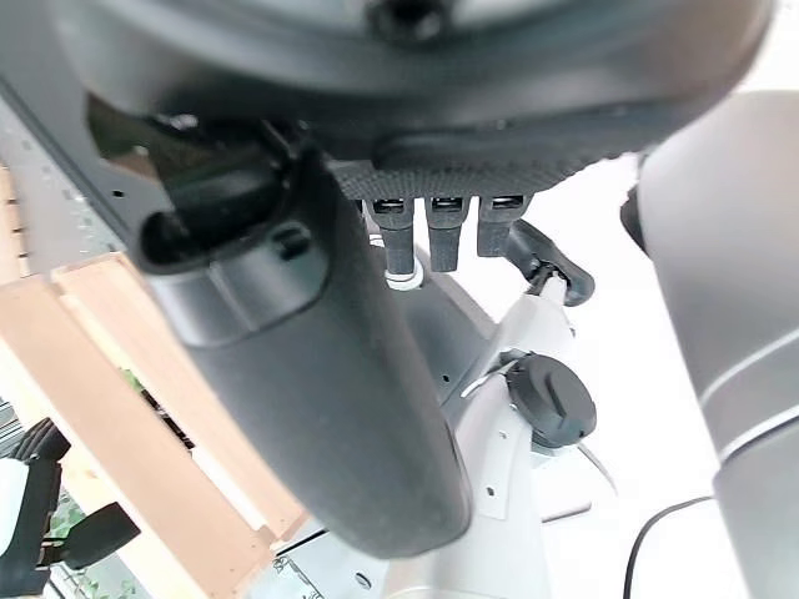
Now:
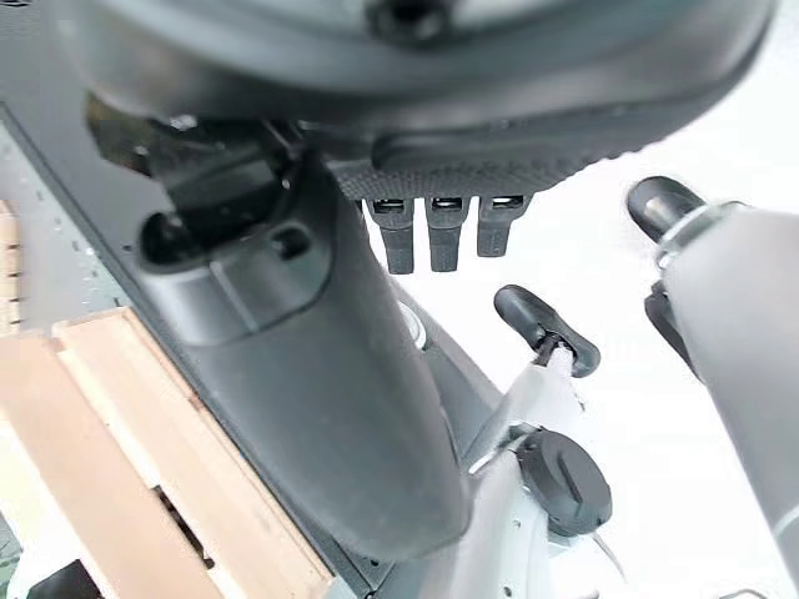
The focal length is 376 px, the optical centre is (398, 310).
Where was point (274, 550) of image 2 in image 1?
hidden
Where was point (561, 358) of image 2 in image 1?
[554, 287]
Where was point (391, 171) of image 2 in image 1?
on the gripper
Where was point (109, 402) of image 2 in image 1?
[112, 340]
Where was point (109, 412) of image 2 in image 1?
[113, 349]
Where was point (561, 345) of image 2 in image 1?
[555, 274]
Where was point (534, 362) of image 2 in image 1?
[528, 292]
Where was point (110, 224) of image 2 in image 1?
[96, 170]
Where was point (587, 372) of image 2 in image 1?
[580, 300]
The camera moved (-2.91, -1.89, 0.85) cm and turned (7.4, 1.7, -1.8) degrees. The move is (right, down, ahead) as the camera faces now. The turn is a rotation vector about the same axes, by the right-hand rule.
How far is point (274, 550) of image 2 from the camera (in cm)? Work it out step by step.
Match in image 1: hidden, so can't triangulate
Estimated depth ≈ 37.4 cm
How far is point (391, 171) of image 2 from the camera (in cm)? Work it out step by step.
Match in image 1: it moves with the camera, so can't triangulate
Estimated depth ≈ 7.2 cm
